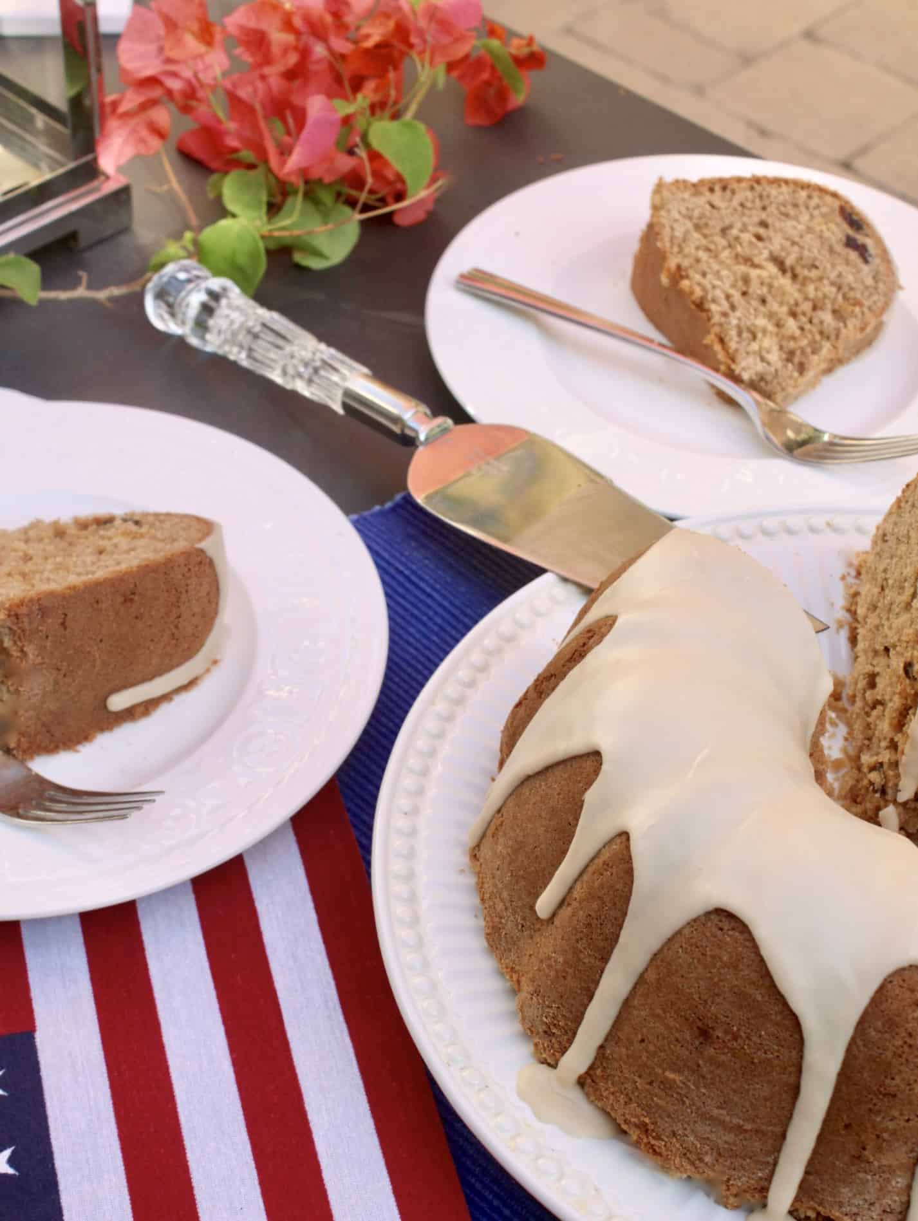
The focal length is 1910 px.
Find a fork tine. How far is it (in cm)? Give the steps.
Position in the image: (99, 795)
Opposite edges: (46, 793), (161, 795)
Size in pixels = sqrt((161 - 46)^2 + (795 - 793)^2) = 115 px
Actual size: about 3.4 cm
Depth = focal length * actual size / size in pixels = 1910 * 3.4 / 115 = 56.5 cm
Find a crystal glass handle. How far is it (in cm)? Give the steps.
Position in the image: (279, 349)
Opposite edges: (152, 281), (440, 435)
Size in pixels = sqrt((440 - 152)^2 + (435 - 281)^2) = 327 px
Actual size: about 12.2 cm
Depth = focal length * actual size / size in pixels = 1910 * 12.2 / 327 = 71.3 cm
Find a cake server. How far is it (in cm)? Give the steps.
Position in the image: (448, 454)
Opposite edges: (150, 284), (819, 630)
Size in pixels = sqrt((819 - 150)^2 + (630 - 284)^2) = 753 px
Actual size: about 26.5 cm
Depth = focal length * actual size / size in pixels = 1910 * 26.5 / 753 = 67.2 cm
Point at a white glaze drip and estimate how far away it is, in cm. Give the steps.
Position in the image: (203, 652)
Opposite edges: (120, 711), (223, 533)
Size in pixels = sqrt((223 - 120)^2 + (711 - 533)^2) = 206 px
Actual size: about 6.6 cm
Depth = focal length * actual size / size in pixels = 1910 * 6.6 / 206 = 61.2 cm
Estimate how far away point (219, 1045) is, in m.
0.547
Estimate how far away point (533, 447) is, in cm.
67.4
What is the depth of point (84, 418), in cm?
66.3
